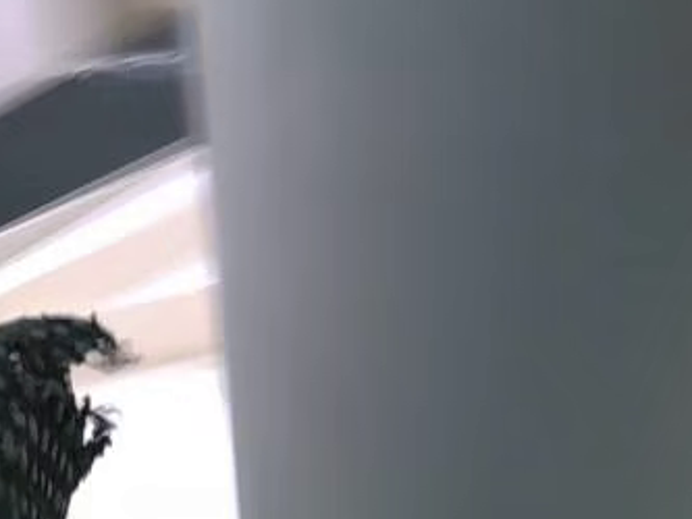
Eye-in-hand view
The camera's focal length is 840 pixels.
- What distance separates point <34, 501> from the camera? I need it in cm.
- Point <34, 501> sits about 6.9 cm away.
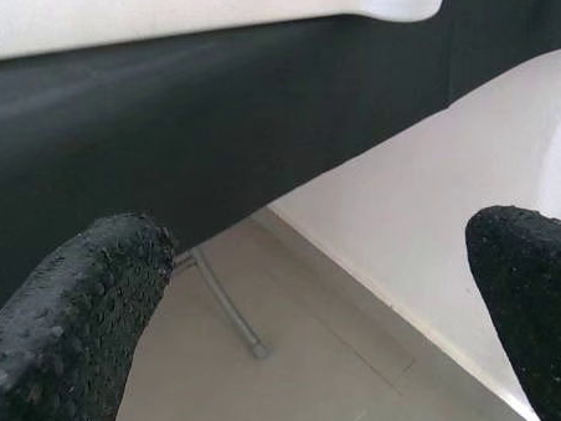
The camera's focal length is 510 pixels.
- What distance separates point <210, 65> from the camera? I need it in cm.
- Point <210, 65> sits about 26.2 cm away.
